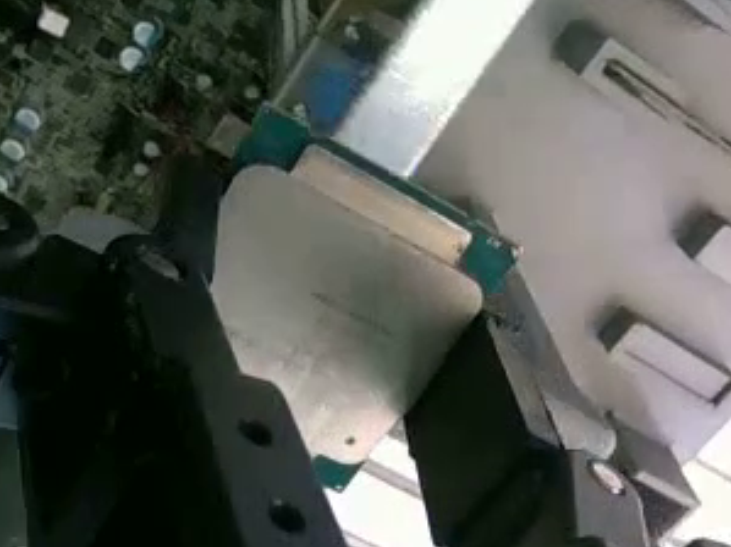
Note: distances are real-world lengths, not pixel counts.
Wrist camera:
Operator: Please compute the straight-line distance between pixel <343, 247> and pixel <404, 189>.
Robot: 1.2 cm
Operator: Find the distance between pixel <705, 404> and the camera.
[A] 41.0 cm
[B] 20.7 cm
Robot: A
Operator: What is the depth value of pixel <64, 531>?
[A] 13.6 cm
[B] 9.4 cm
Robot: B
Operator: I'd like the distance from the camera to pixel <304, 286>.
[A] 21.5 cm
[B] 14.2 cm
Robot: B
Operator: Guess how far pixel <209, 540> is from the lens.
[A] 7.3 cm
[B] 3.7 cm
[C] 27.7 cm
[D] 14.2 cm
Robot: A
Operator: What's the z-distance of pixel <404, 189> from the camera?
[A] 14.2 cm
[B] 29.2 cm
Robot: A
